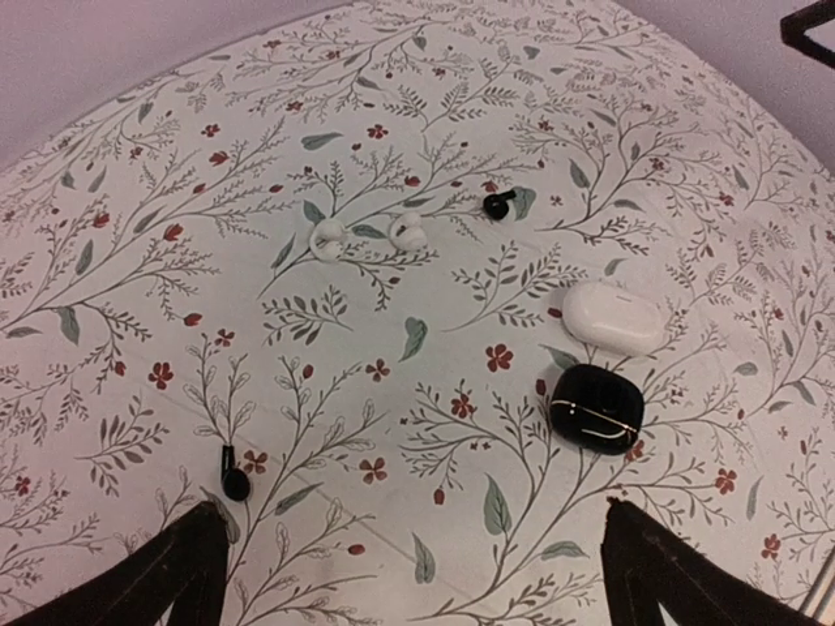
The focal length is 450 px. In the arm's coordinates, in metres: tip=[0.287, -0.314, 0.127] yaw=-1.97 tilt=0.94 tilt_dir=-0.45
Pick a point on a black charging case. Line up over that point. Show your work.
Black charging case: pixel (595, 404)
Spot straight below the gripper: (398, 529)
Gap right in the picture ≈ 0.101 m
Gap up in the picture ≈ 0.058 m
Picture right, in the arm's axes = (cos(yaw), sin(yaw)) = (cos(-1.97), sin(-1.97)) = (-0.389, -0.921)
Picture up, in the arm's axes = (-sin(yaw), cos(yaw)) = (0.921, -0.389)
Move = gap right × picture right + gap up × picture up = 0.101 × (-0.389, -0.921) + 0.058 × (0.921, -0.389) = (0.014, -0.116) m
Goal = tip + move = (0.287, -0.314) + (0.014, -0.116) = (0.301, -0.430) m
Distance to move = √(0.014² + (-0.116)²) = 0.117 m
Lined up before moving (within 0.02 m)? 0.117 ≥ 0.02, so no
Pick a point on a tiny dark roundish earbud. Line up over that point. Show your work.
Tiny dark roundish earbud: pixel (232, 479)
Spot straight below the gripper: (398, 529)
Gap right in the picture ≈ -0.085 m
Gap up in the picture ≈ 0.021 m
Picture right, in the arm's axes = (cos(yaw), sin(yaw)) = (cos(-1.97), sin(-1.97)) = (-0.389, -0.921)
Picture up, in the arm's axes = (-sin(yaw), cos(yaw)) = (0.921, -0.389)
Move = gap right × picture right + gap up × picture up = -0.085 × (-0.389, -0.921) + 0.021 × (0.921, -0.389) = (0.052, 0.070) m
Goal = tip + move = (0.287, -0.314) + (0.052, 0.070) = (0.339, -0.244) m
Distance to move = √(0.052² + 0.070²) = 0.087 m
Lined up before moving (within 0.02 m)? 0.087 ≥ 0.02, so no
